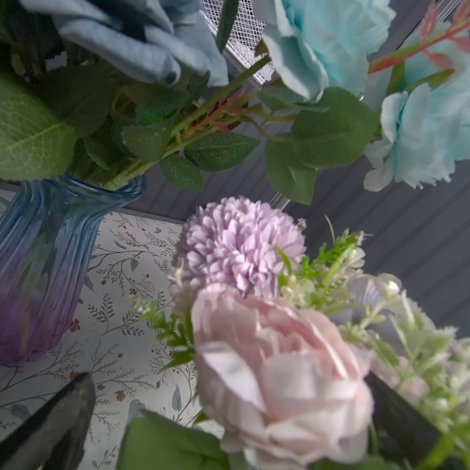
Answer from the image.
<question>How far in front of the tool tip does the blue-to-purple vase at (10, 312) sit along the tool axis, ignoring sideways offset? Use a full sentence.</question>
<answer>Counting only the direction the gripper points, the blue-to-purple vase is ahead of the jaw tips by 0.121 meters.</answer>
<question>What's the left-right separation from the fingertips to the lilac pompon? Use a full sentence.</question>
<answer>In the left-right direction, the lilac pompon is displaced from the claw by 0.005 meters to the right.</answer>
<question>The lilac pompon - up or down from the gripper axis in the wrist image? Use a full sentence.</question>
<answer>In the wrist camera frame, the gripper points at the lilac pompon by going up.</answer>
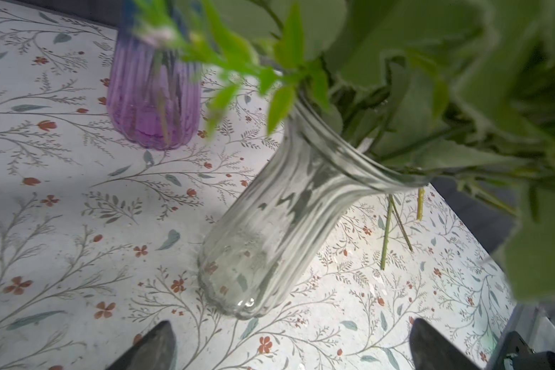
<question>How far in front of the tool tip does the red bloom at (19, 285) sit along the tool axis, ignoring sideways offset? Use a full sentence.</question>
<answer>Counting only the direction the gripper points, the red bloom at (19, 285) is ahead of the jaw tips by 0.078 meters.</answer>
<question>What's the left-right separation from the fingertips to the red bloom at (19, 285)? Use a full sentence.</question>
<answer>In the left-right direction, the red bloom at (19, 285) is displaced from the claw by 0.210 meters to the left.</answer>
